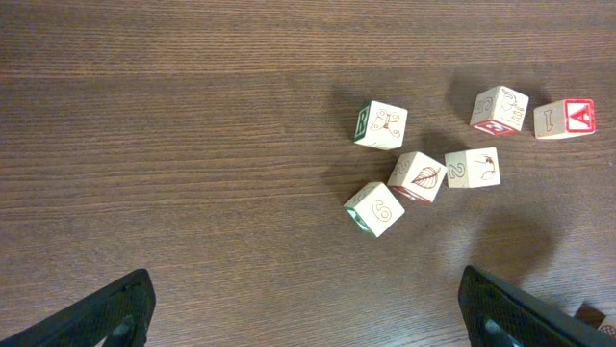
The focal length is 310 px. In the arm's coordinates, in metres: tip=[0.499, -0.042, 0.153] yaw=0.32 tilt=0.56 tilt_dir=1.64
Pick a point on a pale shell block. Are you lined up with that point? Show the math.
Pale shell block: pixel (418, 174)
Spot straight below the gripper: (277, 232)
Gap right in the image ≈ 0.106 m
Gap up in the image ≈ 0.046 m
Image right, in the arm's axes = (cos(yaw), sin(yaw)) = (cos(0.32), sin(0.32)) = (0.949, 0.315)
Image up, in the arm's axes = (-sin(yaw), cos(yaw)) = (-0.315, 0.949)
Move = gap right × image right + gap up × image up = 0.106 × (0.949, 0.315) + 0.046 × (-0.315, 0.949) = (0.086, 0.077) m
Goal = tip + move = (0.499, -0.042) + (0.086, 0.077) = (0.585, 0.035) m
Length of the move = √(0.086² + 0.077²) = 0.115 m
Lined up (within 0.02 m)? 0.115 ≥ 0.02, so no
